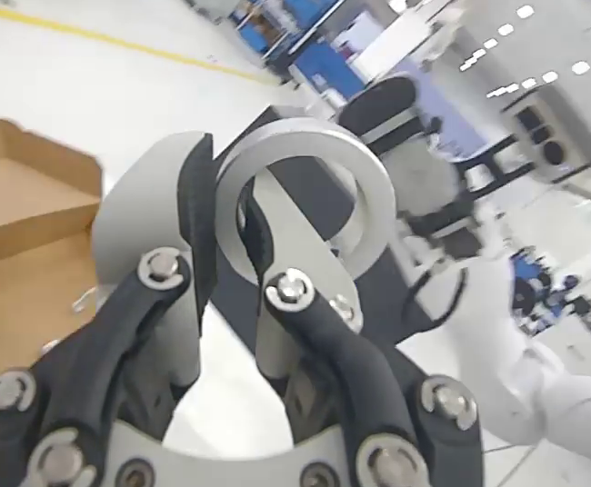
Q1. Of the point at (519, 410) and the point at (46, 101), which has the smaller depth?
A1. the point at (519, 410)

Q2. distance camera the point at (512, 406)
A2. 578 millimetres

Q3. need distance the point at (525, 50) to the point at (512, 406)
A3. 8561 millimetres

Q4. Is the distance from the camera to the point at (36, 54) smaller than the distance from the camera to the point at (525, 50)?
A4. yes

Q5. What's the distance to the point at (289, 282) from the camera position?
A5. 93 millimetres

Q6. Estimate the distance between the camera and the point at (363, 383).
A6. 78 millimetres

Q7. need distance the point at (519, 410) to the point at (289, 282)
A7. 581 millimetres

